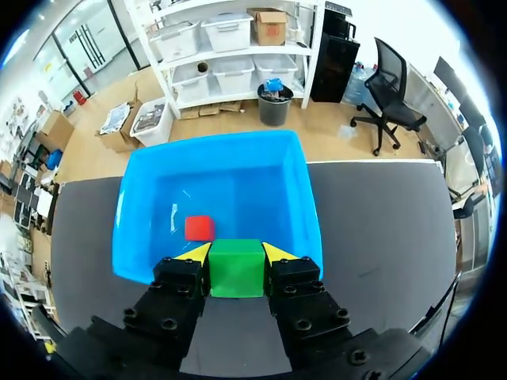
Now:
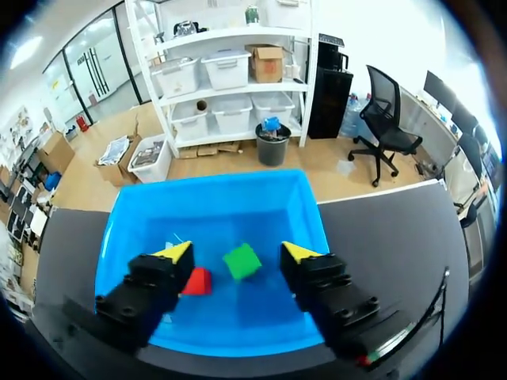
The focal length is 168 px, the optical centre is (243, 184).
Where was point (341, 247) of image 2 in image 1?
[330, 206]
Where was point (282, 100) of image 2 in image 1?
[285, 63]
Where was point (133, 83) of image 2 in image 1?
[130, 50]
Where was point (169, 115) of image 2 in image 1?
[170, 79]
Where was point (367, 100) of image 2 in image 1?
[373, 71]
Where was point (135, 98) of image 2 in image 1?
[132, 65]
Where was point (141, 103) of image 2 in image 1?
[139, 68]
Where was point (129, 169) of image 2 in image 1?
[131, 134]
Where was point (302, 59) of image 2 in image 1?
[307, 24]
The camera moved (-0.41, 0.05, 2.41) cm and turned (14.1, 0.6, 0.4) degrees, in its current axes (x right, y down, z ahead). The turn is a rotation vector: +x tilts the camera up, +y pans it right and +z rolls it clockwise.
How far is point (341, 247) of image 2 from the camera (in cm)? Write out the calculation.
Match in image 1: (330, 206)
Lens distortion: too large to triangulate
Estimated depth ≈ 17.9 cm
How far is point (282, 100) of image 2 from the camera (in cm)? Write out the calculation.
Match in image 1: (285, 63)
Lens distortion: too large to triangulate
Estimated depth ≈ 124.2 cm
